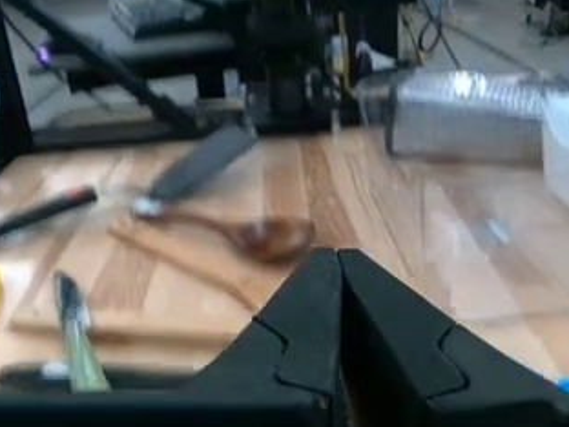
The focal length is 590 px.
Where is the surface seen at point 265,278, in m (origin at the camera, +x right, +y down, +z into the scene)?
(-0.015, 0.048, 0.456)

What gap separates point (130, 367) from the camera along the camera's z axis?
0.353 meters

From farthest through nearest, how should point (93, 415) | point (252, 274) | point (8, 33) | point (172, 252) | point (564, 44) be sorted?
1. point (564, 44)
2. point (8, 33)
3. point (172, 252)
4. point (252, 274)
5. point (93, 415)

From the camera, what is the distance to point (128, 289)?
46.5cm

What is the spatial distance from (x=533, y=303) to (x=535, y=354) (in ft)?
0.169

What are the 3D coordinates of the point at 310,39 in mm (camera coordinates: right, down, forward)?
(32, -211, 704)

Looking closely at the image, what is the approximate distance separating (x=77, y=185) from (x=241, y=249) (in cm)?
27.1

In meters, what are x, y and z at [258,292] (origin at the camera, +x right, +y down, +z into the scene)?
(-0.019, 0.057, 0.436)

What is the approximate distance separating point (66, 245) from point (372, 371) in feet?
1.657

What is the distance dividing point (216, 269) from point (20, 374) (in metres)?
0.161

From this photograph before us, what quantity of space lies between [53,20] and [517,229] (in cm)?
56.6

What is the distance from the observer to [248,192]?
61.0 cm

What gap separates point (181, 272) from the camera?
481mm

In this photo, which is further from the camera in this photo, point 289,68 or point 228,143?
point 289,68

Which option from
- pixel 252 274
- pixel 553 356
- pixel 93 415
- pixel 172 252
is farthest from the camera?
pixel 172 252

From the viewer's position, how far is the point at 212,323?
0.403 metres

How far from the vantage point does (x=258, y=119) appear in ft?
2.505

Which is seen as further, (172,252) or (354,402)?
(172,252)

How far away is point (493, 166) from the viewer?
0.620 meters

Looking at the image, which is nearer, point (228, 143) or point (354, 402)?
point (354, 402)

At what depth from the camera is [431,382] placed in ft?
0.202

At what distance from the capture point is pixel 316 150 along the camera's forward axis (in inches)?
27.74

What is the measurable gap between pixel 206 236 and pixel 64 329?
15.9 centimetres
